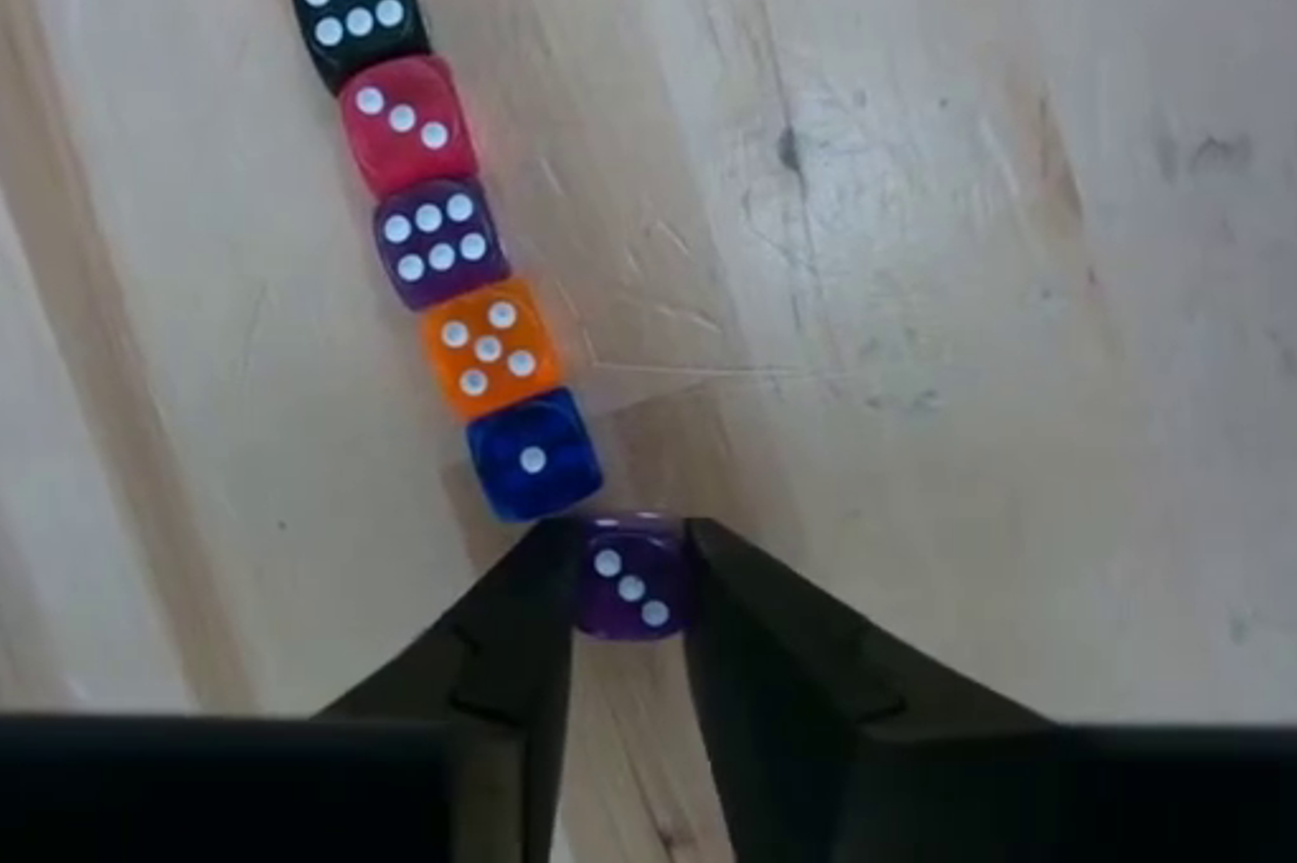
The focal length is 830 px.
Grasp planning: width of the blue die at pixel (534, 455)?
About 1.4 centimetres.
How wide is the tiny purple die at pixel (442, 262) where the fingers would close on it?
About 1.4 centimetres.
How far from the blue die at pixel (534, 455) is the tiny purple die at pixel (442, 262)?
About 2.5 centimetres.
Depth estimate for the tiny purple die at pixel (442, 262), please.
About 9.6 centimetres.
